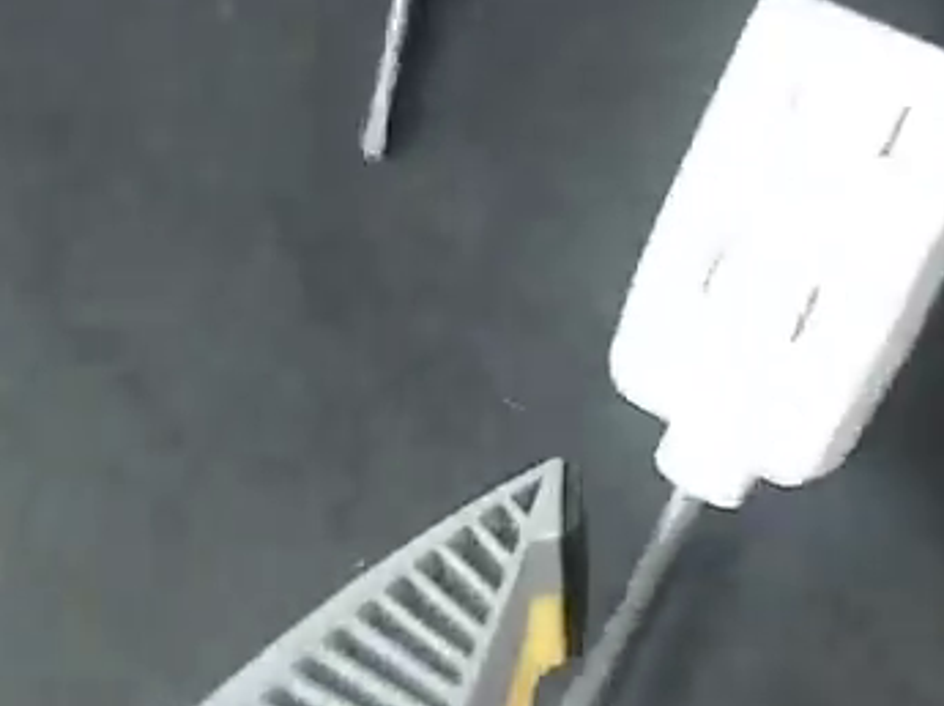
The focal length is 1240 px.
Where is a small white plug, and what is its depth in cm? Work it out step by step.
Pixel: (849, 149)
Opposite edges: (687, 492), (903, 35)
Apparent span = sqrt((903 - 687)^2 + (492 - 35)^2) = 505 px
Physical span ≈ 5.7 cm
Distance from the camera = focal length * physical span / apparent span = 1240 * 5.7 / 505 = 14.0 cm
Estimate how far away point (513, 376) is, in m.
0.172
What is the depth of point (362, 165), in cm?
18.3
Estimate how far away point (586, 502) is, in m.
0.167
